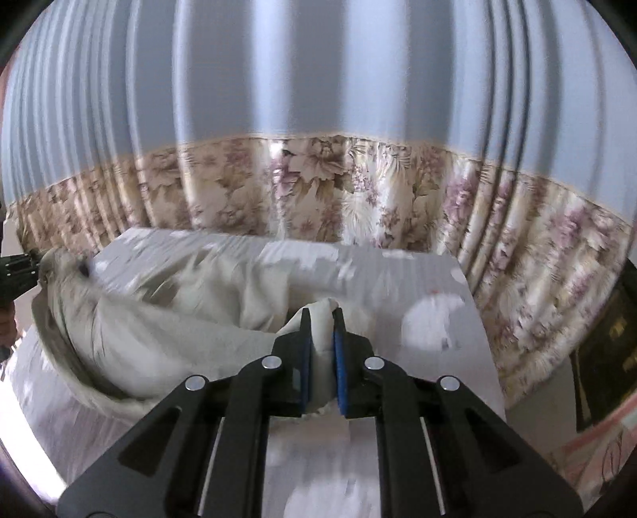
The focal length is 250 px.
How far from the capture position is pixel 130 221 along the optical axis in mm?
683

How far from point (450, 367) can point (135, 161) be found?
985 millimetres

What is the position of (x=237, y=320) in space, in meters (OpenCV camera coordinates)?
(-0.103, 0.083, 0.294)

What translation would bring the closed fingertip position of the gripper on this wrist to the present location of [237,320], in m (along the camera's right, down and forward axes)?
(-0.104, 0.047, 0.164)

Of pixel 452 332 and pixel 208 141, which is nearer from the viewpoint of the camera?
pixel 452 332

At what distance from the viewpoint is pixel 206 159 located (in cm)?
55.7

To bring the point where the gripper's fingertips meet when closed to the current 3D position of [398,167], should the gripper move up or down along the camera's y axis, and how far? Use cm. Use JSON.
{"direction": "up", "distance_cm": 22.8}

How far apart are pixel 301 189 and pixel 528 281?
705mm

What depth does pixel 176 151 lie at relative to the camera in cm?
62.5

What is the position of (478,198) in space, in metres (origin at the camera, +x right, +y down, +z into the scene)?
(0.376, -0.133, 0.480)

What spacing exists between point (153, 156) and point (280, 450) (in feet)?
2.569

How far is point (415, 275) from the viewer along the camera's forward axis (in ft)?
1.576

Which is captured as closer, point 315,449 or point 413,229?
point 315,449

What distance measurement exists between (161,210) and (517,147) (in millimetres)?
1020

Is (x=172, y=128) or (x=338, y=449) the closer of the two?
(x=338, y=449)

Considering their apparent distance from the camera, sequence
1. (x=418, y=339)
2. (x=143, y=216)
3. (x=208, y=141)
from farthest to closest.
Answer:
(x=143, y=216)
(x=208, y=141)
(x=418, y=339)

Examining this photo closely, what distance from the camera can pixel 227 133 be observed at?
550 mm

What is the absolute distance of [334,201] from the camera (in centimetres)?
67.1

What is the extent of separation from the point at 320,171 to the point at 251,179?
0.206 metres

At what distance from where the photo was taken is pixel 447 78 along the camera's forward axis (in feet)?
1.322

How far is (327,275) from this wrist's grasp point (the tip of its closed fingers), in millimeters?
356

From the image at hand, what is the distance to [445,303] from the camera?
1.348ft

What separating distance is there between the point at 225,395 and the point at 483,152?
59.1 cm

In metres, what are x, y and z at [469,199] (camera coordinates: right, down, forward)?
(0.344, -0.127, 0.479)

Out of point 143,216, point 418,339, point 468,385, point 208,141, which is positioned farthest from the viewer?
point 143,216

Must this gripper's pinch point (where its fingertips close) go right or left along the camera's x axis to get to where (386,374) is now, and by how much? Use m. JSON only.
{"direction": "right", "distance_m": 0.021}

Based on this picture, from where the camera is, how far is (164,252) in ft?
1.827
